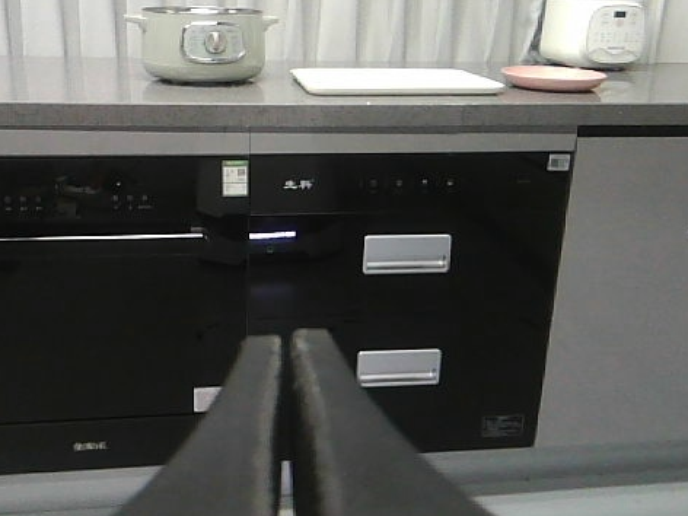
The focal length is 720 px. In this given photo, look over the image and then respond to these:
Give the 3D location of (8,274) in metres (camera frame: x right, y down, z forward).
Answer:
(-0.569, 0.030, 1.190)

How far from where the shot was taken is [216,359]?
1343mm

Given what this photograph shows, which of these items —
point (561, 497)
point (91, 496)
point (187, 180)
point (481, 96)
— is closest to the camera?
point (187, 180)

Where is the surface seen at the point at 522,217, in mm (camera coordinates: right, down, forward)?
(326, -75, 1358)

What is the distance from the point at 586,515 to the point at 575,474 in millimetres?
88

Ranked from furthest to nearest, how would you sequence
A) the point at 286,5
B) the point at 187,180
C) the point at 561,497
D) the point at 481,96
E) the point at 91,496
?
the point at 286,5
the point at 561,497
the point at 91,496
the point at 481,96
the point at 187,180

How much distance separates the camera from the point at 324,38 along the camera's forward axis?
1.766 metres

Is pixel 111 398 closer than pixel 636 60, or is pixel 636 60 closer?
pixel 111 398

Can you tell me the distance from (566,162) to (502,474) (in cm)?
66.9

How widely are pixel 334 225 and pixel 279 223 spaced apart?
100mm

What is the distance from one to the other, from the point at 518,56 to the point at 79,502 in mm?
1468

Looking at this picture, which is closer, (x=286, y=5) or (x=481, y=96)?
(x=481, y=96)

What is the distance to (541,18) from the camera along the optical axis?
1832 mm

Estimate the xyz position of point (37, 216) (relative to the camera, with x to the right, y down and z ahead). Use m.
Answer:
(-0.515, -0.068, 1.175)

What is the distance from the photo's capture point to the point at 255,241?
4.173 feet

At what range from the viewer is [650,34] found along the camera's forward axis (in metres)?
1.914

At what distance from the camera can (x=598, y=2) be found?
1664 mm

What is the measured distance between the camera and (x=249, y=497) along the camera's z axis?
0.241 ft

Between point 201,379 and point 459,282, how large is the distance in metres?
0.516

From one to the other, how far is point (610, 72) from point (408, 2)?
50.4 cm

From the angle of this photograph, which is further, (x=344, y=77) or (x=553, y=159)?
(x=344, y=77)

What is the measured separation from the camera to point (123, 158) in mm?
1169

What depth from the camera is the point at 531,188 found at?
133.9cm
